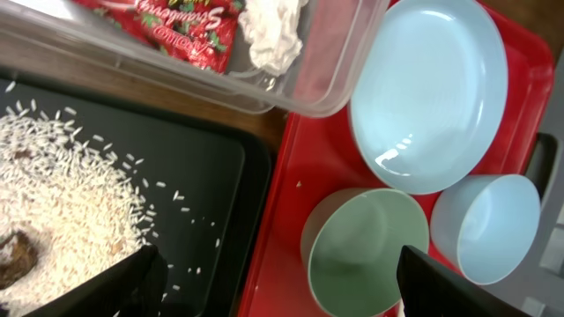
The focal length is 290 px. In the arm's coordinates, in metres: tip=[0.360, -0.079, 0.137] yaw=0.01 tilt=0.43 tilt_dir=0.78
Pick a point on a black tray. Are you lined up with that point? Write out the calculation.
Black tray: pixel (204, 157)
Where the gripper would land: (224, 173)
Gap right in the picture ≈ -0.015 m
Gap up in the picture ≈ 0.013 m
Picture right, in the arm's axes = (cos(yaw), sin(yaw)) = (cos(0.01), sin(0.01)) = (1.000, 0.010)
Picture up, in the arm's axes = (-sin(yaw), cos(yaw)) = (-0.010, 1.000)
Move = gap right · picture right + gap up · picture up = -0.015 · (1.000, 0.010) + 0.013 · (-0.010, 1.000) = (-0.015, 0.013) m
Goal = tip + move = (0.360, -0.079) + (-0.015, 0.013) = (0.345, -0.066) m
Length of the move = √((-0.015)² + 0.013²) = 0.01985 m
Lined up (within 0.02 m)? 0.01985 < 0.02, so yes
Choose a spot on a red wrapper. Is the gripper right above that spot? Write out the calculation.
Red wrapper: pixel (187, 27)
Where the gripper would land: (224, 173)
Gap right in the picture ≈ -0.025 m
Gap up in the picture ≈ 0.105 m
Picture right, in the arm's axes = (cos(yaw), sin(yaw)) = (cos(0.01), sin(0.01)) = (1.000, 0.010)
Picture up, in the arm's axes = (-sin(yaw), cos(yaw)) = (-0.010, 1.000)
Move = gap right · picture right + gap up · picture up = -0.025 · (1.000, 0.010) + 0.105 · (-0.010, 1.000) = (-0.026, 0.105) m
Goal = tip + move = (0.360, -0.079) + (-0.026, 0.105) = (0.334, 0.026) m
Length of the move = √((-0.026)² + 0.105²) = 0.108 m
Lined up (within 0.02 m)? 0.108 ≥ 0.02, so no
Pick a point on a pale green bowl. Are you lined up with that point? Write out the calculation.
Pale green bowl: pixel (365, 221)
Where the gripper would land: (224, 173)
Gap right in the picture ≈ 0.135 m
Gap up in the picture ≈ -0.055 m
Picture right, in the arm's axes = (cos(yaw), sin(yaw)) = (cos(0.01), sin(0.01)) = (1.000, 0.010)
Picture up, in the arm's axes = (-sin(yaw), cos(yaw)) = (-0.010, 1.000)
Move = gap right · picture right + gap up · picture up = 0.135 · (1.000, 0.010) + (-0.055) · (-0.010, 1.000) = (0.136, -0.054) m
Goal = tip + move = (0.360, -0.079) + (0.136, -0.054) = (0.496, -0.133) m
Length of the move = √(0.136² + (-0.054)²) = 0.146 m
Lined up (within 0.02 m)? 0.146 ≥ 0.02, so no
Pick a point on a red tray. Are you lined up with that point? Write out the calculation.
Red tray: pixel (320, 164)
Where the gripper would land: (224, 173)
Gap right in the picture ≈ 0.086 m
Gap up in the picture ≈ 0.003 m
Picture right, in the arm's axes = (cos(yaw), sin(yaw)) = (cos(0.01), sin(0.01)) = (1.000, 0.010)
Picture up, in the arm's axes = (-sin(yaw), cos(yaw)) = (-0.010, 1.000)
Move = gap right · picture right + gap up · picture up = 0.086 · (1.000, 0.010) + 0.003 · (-0.010, 1.000) = (0.086, 0.004) m
Goal = tip + move = (0.360, -0.079) + (0.086, 0.004) = (0.446, -0.075) m
Length of the move = √(0.086² + 0.004²) = 0.086 m
Lined up (within 0.02 m)? 0.086 ≥ 0.02, so no
